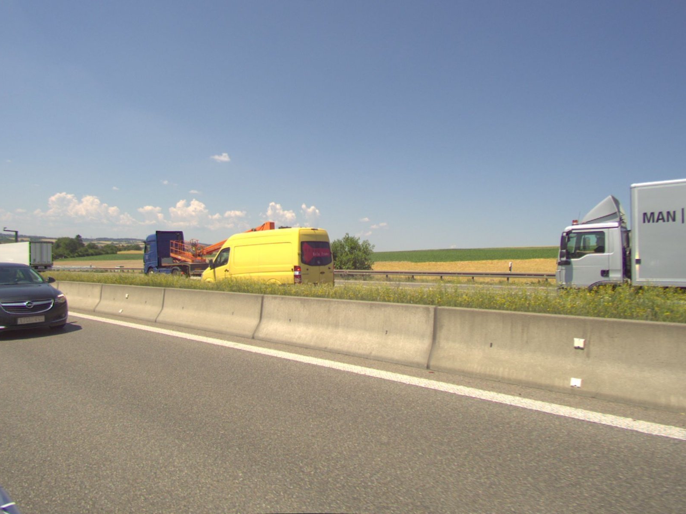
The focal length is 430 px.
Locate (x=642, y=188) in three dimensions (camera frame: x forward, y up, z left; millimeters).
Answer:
(11512, 1691, -7593)

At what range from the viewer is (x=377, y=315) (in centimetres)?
641

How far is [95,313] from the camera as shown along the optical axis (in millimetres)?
11858

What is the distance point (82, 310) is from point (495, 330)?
12058 millimetres

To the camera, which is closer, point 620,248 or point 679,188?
point 679,188

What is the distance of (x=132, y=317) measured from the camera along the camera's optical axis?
34.6ft

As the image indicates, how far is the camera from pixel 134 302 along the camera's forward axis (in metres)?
10.9

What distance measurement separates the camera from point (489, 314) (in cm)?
547

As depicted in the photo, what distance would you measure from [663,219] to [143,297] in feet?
43.7

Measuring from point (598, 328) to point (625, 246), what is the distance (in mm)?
8354

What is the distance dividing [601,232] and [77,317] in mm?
14490

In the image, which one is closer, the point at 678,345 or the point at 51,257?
the point at 678,345

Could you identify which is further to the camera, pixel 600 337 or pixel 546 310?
pixel 546 310

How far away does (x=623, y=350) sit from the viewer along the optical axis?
4618 mm

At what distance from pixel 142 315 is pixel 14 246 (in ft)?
187

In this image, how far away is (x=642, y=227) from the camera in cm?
1151

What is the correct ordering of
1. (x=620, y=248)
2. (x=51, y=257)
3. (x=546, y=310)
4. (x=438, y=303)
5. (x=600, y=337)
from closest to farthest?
(x=600, y=337)
(x=546, y=310)
(x=438, y=303)
(x=620, y=248)
(x=51, y=257)

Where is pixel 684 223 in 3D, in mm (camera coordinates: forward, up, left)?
(10885, 784, -8120)

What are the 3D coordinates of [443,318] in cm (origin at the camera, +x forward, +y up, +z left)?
(580, -80, -132)

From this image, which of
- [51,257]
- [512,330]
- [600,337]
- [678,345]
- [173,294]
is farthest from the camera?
[51,257]

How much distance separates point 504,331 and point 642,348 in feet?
4.30

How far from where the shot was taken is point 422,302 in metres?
7.01

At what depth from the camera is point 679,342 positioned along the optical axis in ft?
14.5
